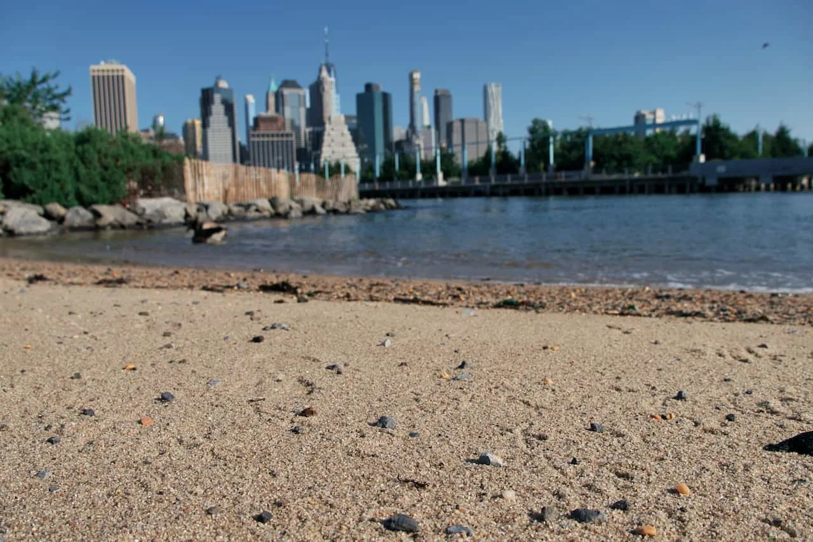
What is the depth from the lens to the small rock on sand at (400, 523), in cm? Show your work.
Edges: (382, 521), (419, 527)
Physical size parallel to the image plane ~ 13.9 cm
Apparent size = sqrt((419 - 382)**2 + (527 - 521)**2) = 37 px
Focal length ~ 690 px
Depth = focal length * physical size / apparent size = 690 * 13.9 / 37 = 259.2 cm
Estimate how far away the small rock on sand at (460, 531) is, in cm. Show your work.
Edges: (445, 530), (472, 531)
Physical size parallel to the image plane ~ 9.8 cm
Apparent size = sqrt((472 - 445)**2 + (531 - 530)**2) = 27 px
Depth = focal length * physical size / apparent size = 690 * 9.8 / 27 = 250.4 cm
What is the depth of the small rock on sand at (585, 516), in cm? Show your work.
Edges: (569, 515), (604, 515)
Physical size parallel to the image plane ~ 13.3 cm
Apparent size = 604 - 569 = 35 px
Depth = focal length * physical size / apparent size = 690 * 13.3 / 35 = 262.2 cm
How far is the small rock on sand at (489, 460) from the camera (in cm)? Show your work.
Edges: (478, 458), (503, 462)
Physical size parallel to the image plane ~ 11.7 cm
Apparent size = sqrt((503 - 478)**2 + (462 - 458)**2) = 25 px
Depth = focal length * physical size / apparent size = 690 * 11.7 / 25 = 322.9 cm
